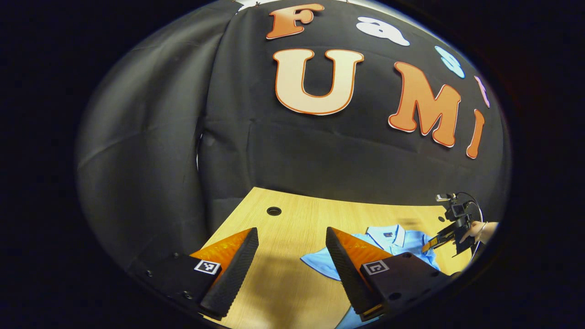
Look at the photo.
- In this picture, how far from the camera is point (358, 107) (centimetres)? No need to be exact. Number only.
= 33
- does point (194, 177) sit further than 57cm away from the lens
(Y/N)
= N
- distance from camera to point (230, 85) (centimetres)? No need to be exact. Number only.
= 37
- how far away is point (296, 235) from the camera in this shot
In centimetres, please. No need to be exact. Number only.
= 31
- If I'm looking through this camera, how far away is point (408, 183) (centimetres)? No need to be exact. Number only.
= 36
